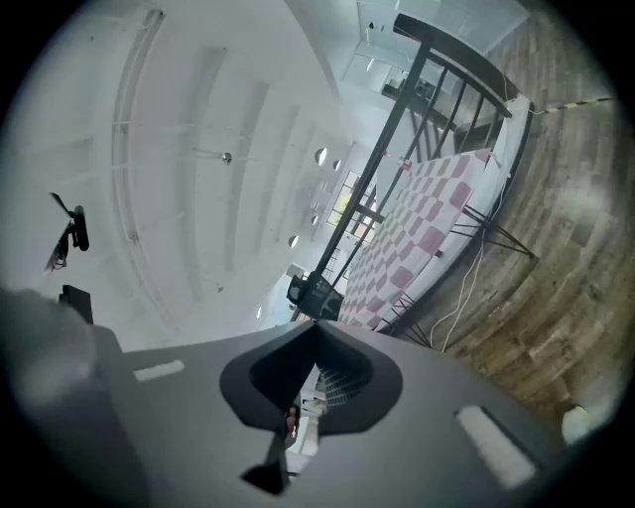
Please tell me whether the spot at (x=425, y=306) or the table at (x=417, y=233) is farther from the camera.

the spot at (x=425, y=306)

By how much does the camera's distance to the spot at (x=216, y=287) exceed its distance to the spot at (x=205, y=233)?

0.81m

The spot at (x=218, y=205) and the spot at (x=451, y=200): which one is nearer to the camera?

the spot at (x=451, y=200)

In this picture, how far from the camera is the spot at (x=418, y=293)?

1.32m

